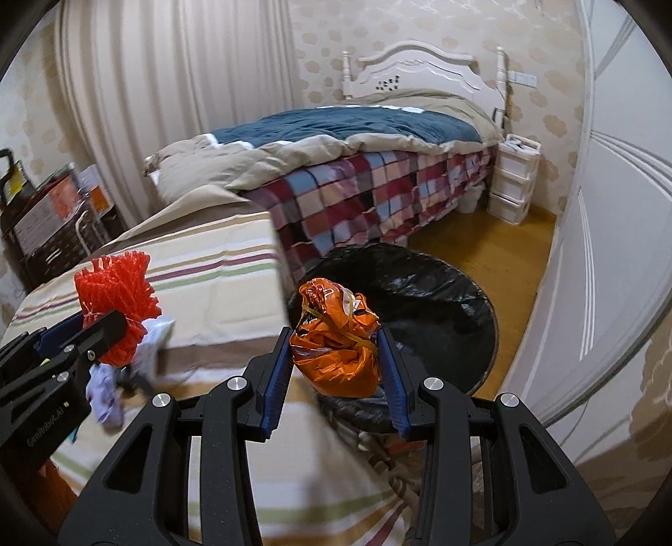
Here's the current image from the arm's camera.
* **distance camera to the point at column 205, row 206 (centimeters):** 39
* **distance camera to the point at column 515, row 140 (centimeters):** 128
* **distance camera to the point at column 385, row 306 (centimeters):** 40
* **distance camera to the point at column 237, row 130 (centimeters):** 108
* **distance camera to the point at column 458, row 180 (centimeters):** 113
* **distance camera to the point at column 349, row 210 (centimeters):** 70
